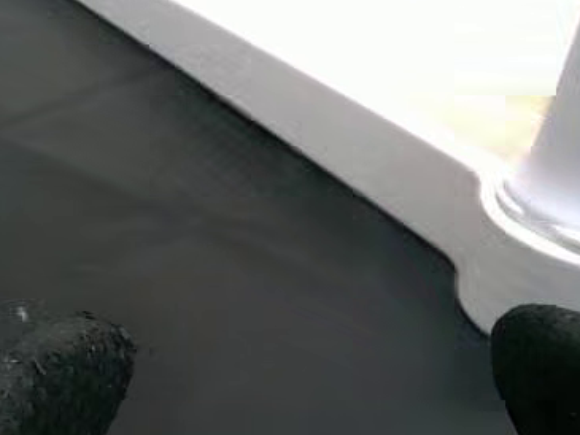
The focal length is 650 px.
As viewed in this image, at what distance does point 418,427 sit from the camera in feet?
0.62

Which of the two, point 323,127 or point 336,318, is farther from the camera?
point 323,127

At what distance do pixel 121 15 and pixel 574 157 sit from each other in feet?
1.08

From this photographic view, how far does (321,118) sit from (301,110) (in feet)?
0.05

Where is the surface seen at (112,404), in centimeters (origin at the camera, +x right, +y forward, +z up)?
(-2.7, 9.4, -2.8)

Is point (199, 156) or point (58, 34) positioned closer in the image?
point (199, 156)

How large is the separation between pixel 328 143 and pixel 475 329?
4.37 inches

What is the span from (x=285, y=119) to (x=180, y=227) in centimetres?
8.6

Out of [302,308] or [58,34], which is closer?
[302,308]

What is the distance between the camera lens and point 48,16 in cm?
48.6

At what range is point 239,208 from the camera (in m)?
0.28

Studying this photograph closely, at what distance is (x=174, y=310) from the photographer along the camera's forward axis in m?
0.22

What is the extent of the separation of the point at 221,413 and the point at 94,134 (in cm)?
19.4

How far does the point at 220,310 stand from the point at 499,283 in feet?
0.31

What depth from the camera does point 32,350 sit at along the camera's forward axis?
0.257ft

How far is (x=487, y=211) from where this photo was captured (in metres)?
0.22

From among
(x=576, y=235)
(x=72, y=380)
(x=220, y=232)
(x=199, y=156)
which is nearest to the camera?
(x=72, y=380)

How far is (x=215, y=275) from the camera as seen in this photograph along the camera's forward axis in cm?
24.1

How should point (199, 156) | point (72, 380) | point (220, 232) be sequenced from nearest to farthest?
1. point (72, 380)
2. point (220, 232)
3. point (199, 156)

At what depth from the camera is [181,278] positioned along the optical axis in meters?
0.24

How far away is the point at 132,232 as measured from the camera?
26.0 centimetres

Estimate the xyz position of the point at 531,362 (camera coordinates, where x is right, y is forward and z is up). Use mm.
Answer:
(34, 93, -21)

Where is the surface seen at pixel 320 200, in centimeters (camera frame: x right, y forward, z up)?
(1.3, 29.6, 0.7)
